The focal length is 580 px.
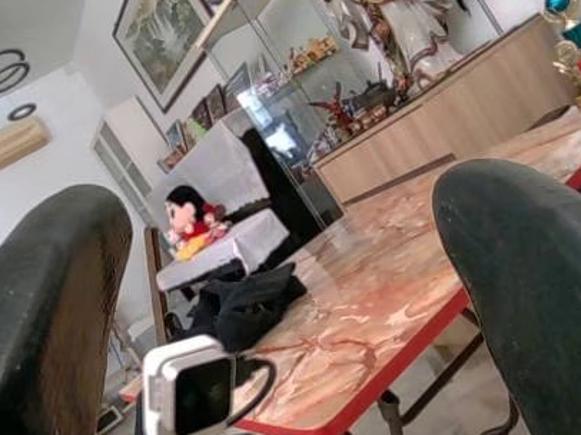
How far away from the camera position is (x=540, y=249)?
0.247ft

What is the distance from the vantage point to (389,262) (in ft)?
2.87

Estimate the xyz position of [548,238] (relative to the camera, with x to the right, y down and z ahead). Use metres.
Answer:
(0.031, 0.003, 0.073)

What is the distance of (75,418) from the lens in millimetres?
68

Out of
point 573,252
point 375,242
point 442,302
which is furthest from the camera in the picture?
point 375,242

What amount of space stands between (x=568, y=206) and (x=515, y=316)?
0.058 ft

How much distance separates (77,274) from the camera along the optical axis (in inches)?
2.73

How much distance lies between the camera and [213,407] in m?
0.32

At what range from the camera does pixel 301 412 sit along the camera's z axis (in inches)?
23.54

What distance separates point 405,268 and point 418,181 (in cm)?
58.4

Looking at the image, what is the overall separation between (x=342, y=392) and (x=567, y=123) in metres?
0.58

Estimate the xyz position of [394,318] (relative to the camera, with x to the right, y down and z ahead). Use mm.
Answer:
(119, 117, 672)

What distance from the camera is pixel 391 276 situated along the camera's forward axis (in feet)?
2.65

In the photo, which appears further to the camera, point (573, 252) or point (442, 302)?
point (442, 302)

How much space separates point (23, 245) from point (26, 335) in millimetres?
15

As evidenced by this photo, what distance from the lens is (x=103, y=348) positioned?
0.08 metres

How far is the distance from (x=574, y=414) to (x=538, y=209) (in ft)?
0.08

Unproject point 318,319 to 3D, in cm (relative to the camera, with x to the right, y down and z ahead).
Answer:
(4.1, 14.9, 83.8)

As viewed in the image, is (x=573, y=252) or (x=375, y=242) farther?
(x=375, y=242)

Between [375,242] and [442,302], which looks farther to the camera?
[375,242]

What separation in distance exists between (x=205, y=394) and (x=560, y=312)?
0.27 metres

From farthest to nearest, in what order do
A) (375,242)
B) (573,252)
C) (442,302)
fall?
1. (375,242)
2. (442,302)
3. (573,252)

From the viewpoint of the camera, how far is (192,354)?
1.030ft
